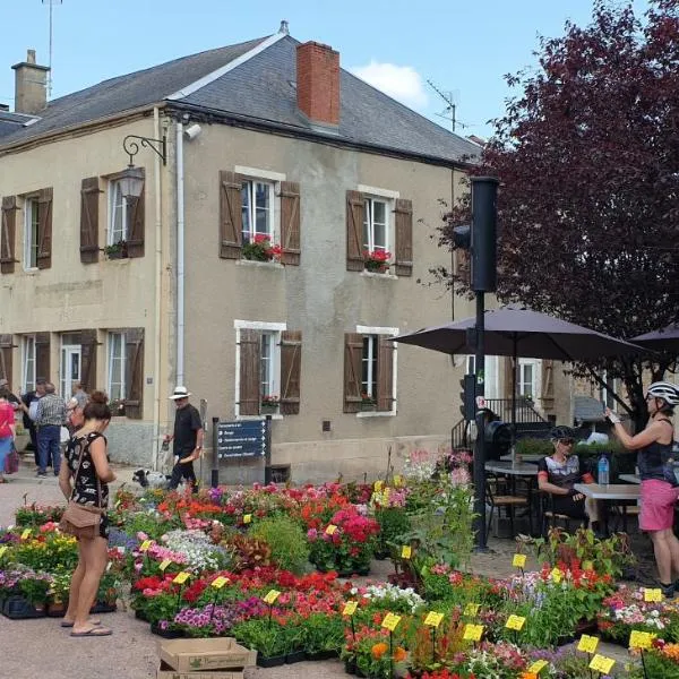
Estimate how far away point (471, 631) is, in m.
6.17
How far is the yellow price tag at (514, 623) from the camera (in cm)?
634.0
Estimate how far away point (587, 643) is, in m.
5.66
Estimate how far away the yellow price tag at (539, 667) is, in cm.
580.1
